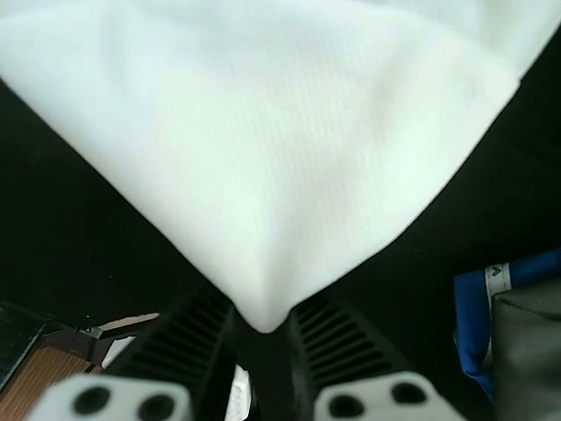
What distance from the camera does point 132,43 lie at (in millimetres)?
136

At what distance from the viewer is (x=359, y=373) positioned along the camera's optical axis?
0.274 ft

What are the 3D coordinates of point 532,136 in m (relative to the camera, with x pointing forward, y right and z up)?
(0.158, 0.101, 0.028)

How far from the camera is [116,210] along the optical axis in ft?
0.675

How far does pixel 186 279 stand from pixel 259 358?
7.9 centimetres

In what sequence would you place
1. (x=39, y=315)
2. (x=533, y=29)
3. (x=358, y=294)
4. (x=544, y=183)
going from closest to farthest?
(x=533, y=29), (x=544, y=183), (x=358, y=294), (x=39, y=315)

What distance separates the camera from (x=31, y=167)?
19.5cm

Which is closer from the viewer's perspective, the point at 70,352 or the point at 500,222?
the point at 500,222

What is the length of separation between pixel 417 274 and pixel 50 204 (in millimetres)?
195

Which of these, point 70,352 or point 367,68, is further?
point 70,352

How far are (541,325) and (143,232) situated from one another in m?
0.193

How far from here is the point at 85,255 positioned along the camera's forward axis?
229 mm

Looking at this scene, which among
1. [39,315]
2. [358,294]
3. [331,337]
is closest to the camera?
[331,337]

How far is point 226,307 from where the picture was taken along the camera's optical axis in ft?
0.353

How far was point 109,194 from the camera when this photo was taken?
20.0cm

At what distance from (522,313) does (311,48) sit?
0.473 ft

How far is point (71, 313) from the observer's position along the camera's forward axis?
263mm

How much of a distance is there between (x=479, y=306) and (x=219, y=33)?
0.573ft

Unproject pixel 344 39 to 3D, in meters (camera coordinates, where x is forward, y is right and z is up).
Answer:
(0.133, 0.023, 0.055)

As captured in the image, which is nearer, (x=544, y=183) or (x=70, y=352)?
(x=544, y=183)

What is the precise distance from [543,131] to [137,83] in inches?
6.10

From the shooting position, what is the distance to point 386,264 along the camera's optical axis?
206 mm

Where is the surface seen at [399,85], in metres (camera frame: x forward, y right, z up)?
(0.136, 0.042, 0.041)
